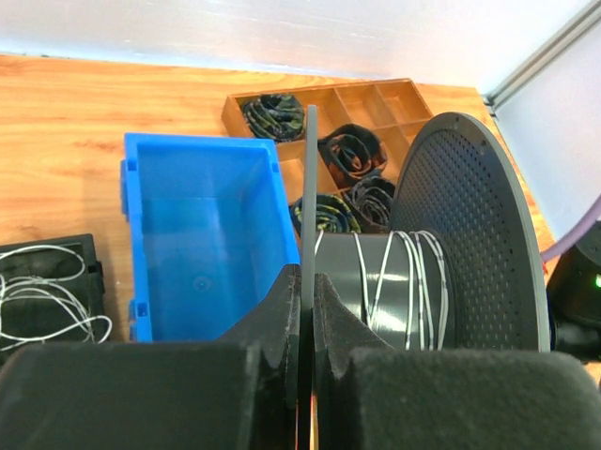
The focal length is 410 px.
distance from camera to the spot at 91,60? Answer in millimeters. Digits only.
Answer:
539
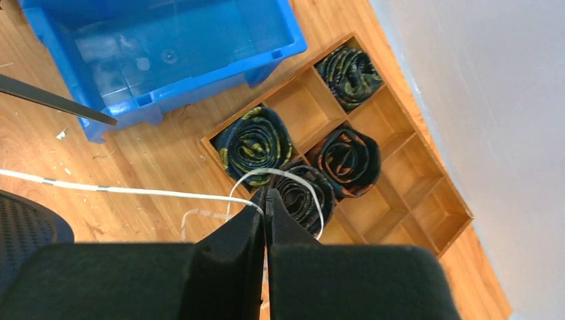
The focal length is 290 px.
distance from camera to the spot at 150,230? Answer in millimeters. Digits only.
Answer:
352
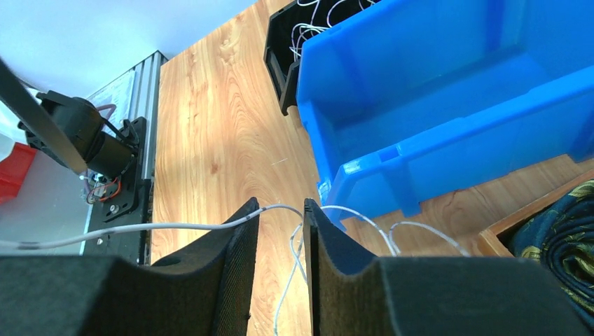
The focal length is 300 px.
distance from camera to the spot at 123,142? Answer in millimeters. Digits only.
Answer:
517
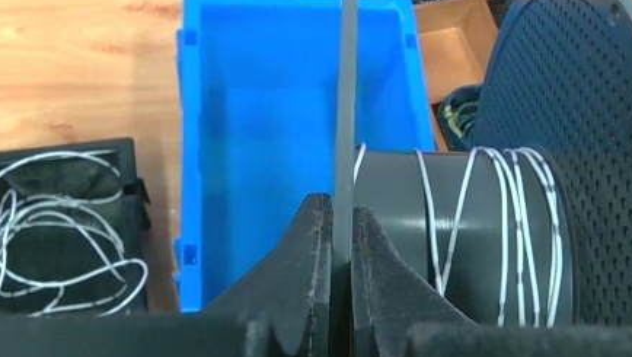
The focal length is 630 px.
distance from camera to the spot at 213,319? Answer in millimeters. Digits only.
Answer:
35
